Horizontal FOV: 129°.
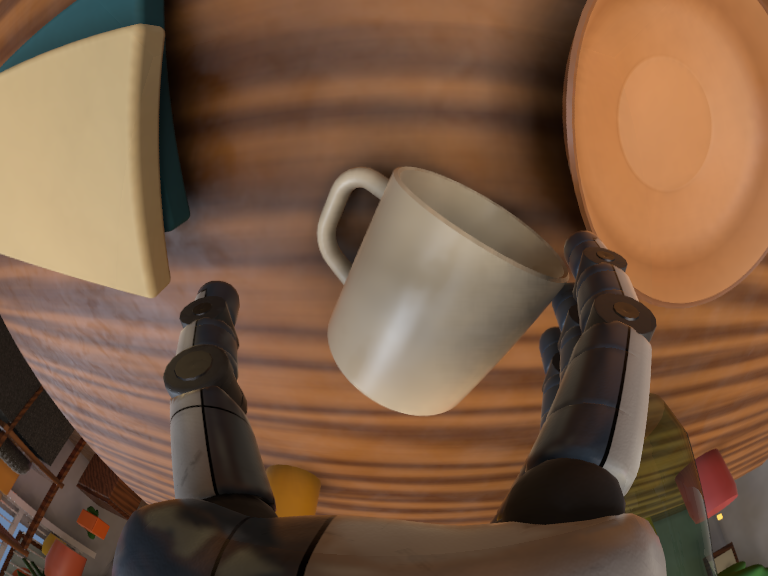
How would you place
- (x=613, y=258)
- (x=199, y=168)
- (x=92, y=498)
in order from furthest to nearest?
(x=92, y=498) > (x=199, y=168) > (x=613, y=258)

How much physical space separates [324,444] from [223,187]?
0.26m

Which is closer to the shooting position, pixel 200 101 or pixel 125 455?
pixel 200 101

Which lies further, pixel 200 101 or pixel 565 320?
pixel 200 101

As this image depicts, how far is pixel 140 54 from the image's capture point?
9.3cm

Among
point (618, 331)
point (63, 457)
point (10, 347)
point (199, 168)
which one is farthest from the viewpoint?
point (63, 457)

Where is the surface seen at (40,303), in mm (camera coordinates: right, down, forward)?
(-407, 18, 257)

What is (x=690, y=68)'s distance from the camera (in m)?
0.12

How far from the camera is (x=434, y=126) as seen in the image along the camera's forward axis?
164 millimetres

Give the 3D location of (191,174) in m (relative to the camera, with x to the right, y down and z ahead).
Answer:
(-0.121, -0.071, 0.183)

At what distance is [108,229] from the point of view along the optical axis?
0.437ft

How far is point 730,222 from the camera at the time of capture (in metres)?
0.14

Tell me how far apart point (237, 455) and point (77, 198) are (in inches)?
6.52

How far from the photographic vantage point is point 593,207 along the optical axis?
154mm

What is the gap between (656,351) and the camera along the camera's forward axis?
233 mm

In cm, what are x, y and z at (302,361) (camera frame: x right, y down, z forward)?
(-6.3, 5.7, 25.5)

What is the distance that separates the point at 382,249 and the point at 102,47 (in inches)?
6.30

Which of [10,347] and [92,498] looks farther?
[92,498]

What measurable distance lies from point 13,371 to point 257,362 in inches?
60.09

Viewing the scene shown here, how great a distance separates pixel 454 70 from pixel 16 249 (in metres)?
0.32

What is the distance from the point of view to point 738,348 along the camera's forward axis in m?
0.23

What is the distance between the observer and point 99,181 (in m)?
0.12

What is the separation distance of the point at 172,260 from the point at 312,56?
0.17 metres
